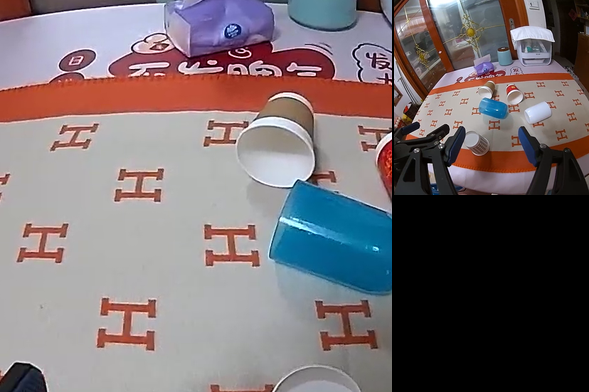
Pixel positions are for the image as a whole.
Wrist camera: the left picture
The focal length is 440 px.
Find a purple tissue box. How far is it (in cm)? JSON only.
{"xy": [218, 21], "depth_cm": 54.8}
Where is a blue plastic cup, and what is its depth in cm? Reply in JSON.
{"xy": [335, 247], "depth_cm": 32.4}
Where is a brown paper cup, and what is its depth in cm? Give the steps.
Position in the image: (276, 150)
Opposite edges: (235, 142), (313, 139)
Span in pixels = √((313 − 235)² + (142 − 139)²) = 78 px
Physical span ≈ 7.3 cm
Distance = focal length × physical span ÷ span in pixels = 440 × 7.3 ÷ 78 = 41.2 cm
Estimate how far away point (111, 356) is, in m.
0.32
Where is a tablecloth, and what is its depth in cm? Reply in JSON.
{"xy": [56, 302], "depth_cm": 34.7}
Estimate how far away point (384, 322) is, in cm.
33.7
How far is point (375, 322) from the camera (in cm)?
33.7
